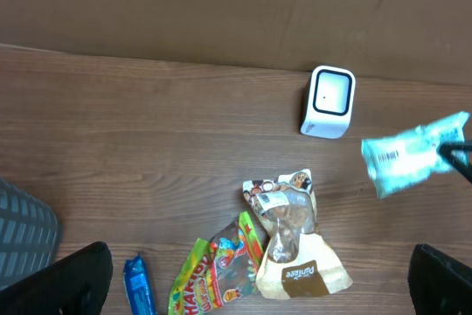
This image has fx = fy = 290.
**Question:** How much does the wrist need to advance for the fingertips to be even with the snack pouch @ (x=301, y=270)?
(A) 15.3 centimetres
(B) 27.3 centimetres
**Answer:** (B)

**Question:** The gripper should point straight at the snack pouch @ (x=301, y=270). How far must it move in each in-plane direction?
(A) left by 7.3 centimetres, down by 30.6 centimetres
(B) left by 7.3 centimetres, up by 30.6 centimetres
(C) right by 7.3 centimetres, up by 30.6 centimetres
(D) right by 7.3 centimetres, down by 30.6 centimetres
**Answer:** (D)

